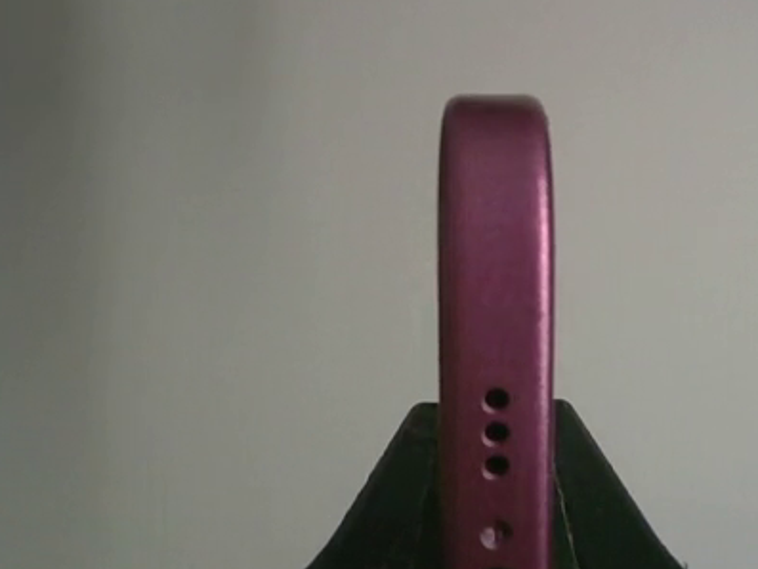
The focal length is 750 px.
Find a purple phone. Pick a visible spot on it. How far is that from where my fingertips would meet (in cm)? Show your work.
Where the fingertips would meet: at (490, 441), depth: about 9.6 cm
Purple phone: at (497, 258), depth: about 6.9 cm
Ahead = object depth - fingertip depth = 6.9 - 9.6 = -2.7 cm
Right of the fingertips: about 0.1 cm
Down from the fingertips: about -2.6 cm
Straight-line distance = sqrt(ahead^2 + right^2 + down^2) = sqrt((-2.7)^2 + 0.1^2 + (-2.6)^2) = 3.7 cm
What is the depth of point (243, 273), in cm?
54.3
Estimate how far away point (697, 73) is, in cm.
55.7
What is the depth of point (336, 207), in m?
0.550
